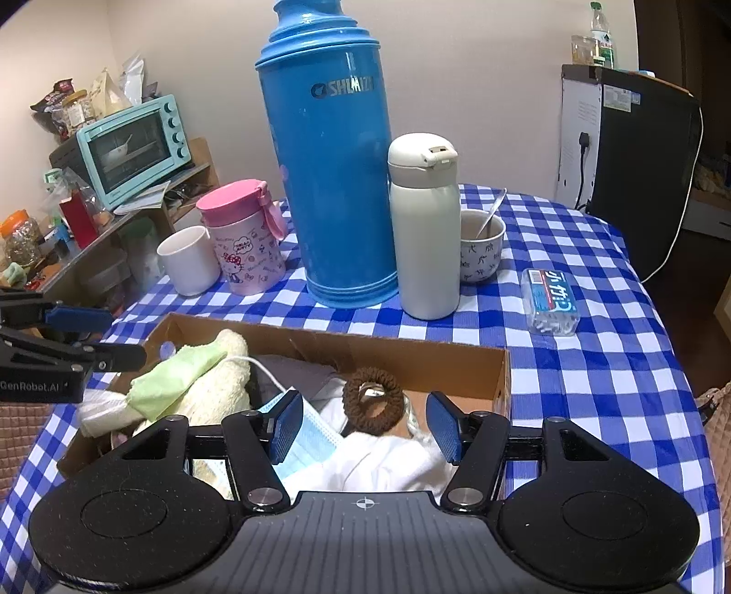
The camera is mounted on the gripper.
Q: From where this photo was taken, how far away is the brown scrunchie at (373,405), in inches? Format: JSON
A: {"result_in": 10.4}
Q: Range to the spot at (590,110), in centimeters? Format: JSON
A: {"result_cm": 53.6}
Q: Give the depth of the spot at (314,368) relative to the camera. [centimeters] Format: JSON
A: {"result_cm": 28.0}
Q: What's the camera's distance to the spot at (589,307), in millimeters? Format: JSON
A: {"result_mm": 339}
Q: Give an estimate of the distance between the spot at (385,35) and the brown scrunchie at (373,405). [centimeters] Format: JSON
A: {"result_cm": 98.7}
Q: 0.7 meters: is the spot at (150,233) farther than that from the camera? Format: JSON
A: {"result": true}
